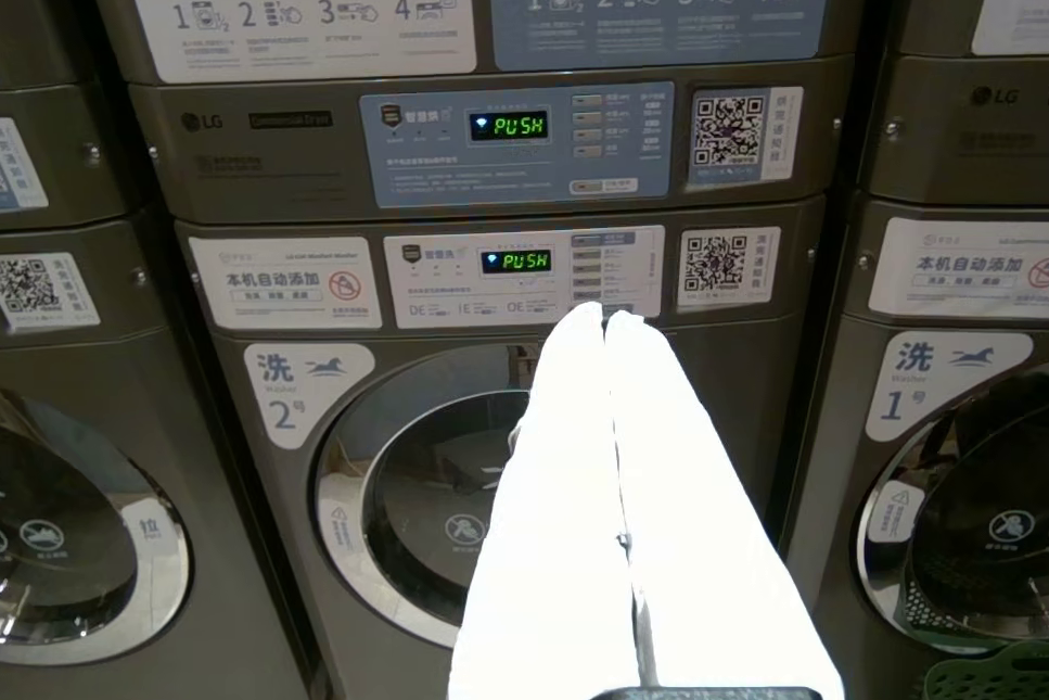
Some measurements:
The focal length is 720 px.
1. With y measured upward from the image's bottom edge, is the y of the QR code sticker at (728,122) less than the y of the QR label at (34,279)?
No
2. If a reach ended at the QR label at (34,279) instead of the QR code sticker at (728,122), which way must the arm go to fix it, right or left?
Right
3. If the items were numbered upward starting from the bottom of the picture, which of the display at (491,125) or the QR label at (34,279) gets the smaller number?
The QR label
